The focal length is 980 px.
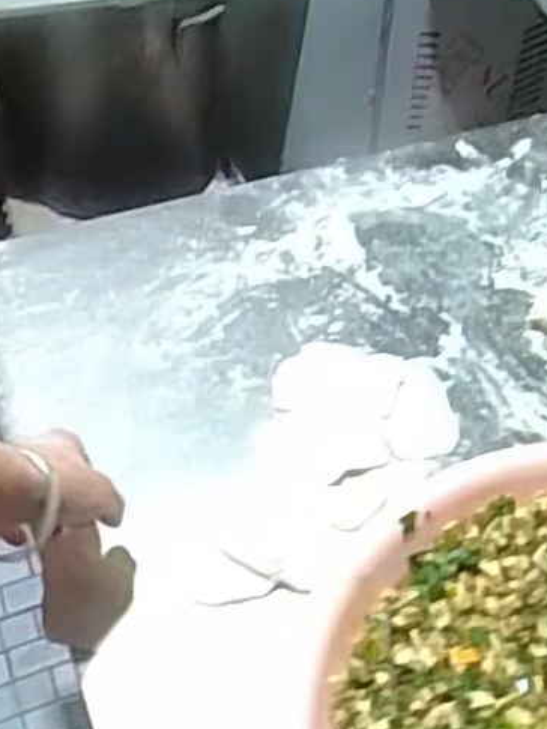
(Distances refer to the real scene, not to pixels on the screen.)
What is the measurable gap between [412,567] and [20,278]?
442 millimetres

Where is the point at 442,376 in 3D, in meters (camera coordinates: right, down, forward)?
(0.128, 0.009, 0.736)

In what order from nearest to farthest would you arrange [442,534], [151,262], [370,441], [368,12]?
[442,534] → [370,441] → [151,262] → [368,12]

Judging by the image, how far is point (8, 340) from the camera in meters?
0.76

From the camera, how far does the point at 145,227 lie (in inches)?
33.46

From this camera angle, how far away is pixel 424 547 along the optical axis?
508 mm

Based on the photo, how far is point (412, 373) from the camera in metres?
0.73

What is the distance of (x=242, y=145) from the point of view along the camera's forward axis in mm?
1421

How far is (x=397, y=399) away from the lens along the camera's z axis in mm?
704

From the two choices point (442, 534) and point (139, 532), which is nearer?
point (442, 534)

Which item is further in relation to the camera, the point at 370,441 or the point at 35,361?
the point at 35,361

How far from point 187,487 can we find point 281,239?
274 mm

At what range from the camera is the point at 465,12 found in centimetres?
141.8

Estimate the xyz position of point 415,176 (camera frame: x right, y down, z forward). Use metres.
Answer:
(0.132, -0.174, 0.906)

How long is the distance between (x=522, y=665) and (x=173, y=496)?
0.27 meters

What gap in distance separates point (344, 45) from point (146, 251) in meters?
0.79

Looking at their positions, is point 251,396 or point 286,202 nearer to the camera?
point 251,396

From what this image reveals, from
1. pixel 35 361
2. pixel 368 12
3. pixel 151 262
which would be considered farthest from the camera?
pixel 368 12

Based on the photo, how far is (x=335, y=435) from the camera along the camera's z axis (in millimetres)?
671

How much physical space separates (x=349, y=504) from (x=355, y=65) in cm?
102.5

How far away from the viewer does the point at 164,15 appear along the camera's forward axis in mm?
1322

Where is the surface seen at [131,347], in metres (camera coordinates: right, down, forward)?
(-0.108, -0.012, 0.762)

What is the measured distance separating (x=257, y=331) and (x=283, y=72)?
700mm
